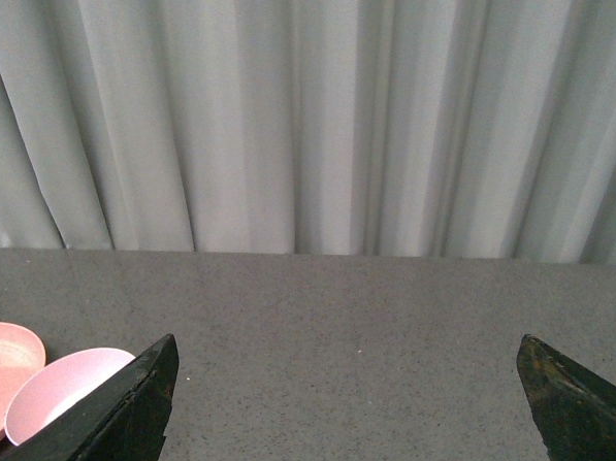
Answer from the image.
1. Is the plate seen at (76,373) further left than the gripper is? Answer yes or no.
Yes
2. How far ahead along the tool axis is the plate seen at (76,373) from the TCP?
23.3 cm
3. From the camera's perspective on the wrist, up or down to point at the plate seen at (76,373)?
Down
